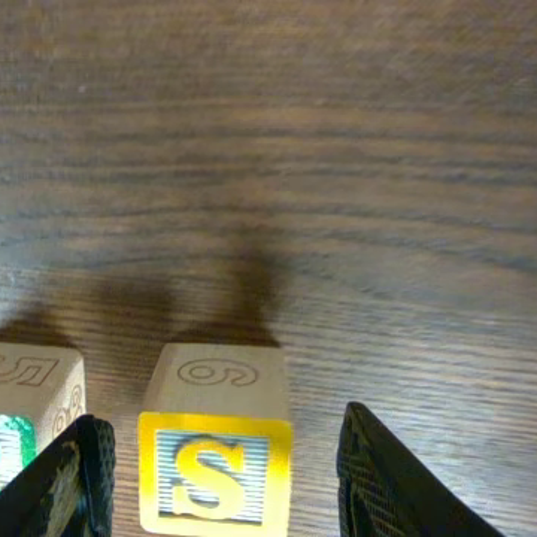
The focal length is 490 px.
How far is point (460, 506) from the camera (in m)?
0.06
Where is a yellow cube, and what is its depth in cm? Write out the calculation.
Position in the image: (215, 431)
Edges: (139, 440), (291, 440)
Size in the image = 291 - 139 = 152 px
Real size ≈ 3.0 cm
Depth = focal length × real size / size in the image = 490 × 3.0 / 152 = 9.7 cm
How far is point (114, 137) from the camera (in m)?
0.11
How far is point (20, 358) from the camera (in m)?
0.12
